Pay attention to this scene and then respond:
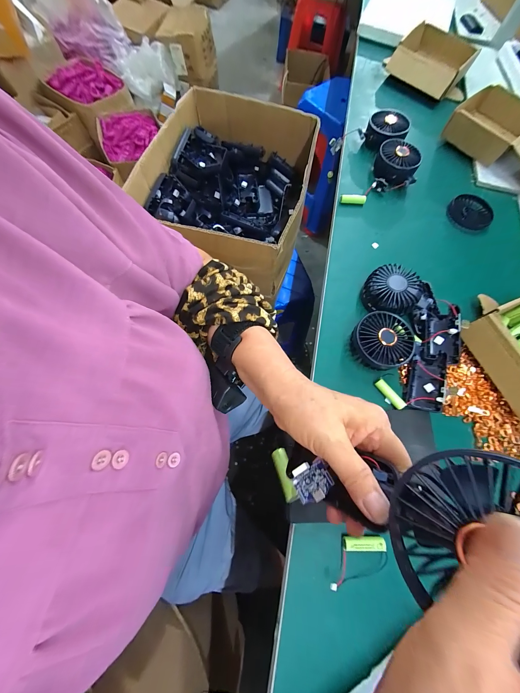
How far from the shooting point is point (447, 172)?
0.51m

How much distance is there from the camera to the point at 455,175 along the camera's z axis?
50.8 centimetres

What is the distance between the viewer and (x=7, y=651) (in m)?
0.12

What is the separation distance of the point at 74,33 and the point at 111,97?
0.28 m

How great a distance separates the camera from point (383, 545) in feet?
0.94

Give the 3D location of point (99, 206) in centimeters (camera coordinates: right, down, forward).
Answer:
(-11.4, -9.9, 17.5)

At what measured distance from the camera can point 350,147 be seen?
0.54 meters

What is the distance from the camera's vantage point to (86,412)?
0.16 metres

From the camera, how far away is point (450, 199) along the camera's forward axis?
48.6 centimetres

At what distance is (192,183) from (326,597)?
2.247 feet

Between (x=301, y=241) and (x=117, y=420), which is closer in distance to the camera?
(x=117, y=420)

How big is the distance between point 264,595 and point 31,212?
936 millimetres

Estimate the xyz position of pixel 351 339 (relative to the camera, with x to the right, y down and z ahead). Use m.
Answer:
(0.145, -0.011, 0.368)

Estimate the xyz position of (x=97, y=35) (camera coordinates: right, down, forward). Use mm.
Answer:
(-760, -1470, 1163)

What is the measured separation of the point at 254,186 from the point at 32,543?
626 mm

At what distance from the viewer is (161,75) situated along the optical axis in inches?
49.59

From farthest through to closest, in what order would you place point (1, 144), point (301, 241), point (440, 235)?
point (301, 241), point (440, 235), point (1, 144)

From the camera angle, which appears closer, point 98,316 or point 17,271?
point 17,271

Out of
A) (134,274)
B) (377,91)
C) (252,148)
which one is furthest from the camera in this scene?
(377,91)

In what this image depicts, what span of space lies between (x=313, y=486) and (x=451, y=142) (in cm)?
79.3

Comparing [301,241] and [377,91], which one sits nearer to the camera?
[377,91]

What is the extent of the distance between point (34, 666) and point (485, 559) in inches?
8.67

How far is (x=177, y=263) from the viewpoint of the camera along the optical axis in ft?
0.82
